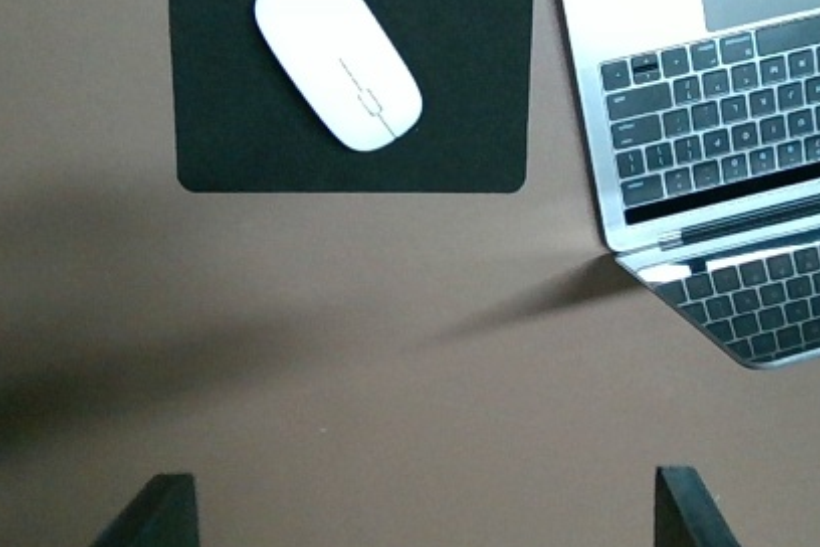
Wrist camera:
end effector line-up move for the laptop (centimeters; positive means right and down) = 20.8, -13.2
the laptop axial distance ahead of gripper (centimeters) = 32.5
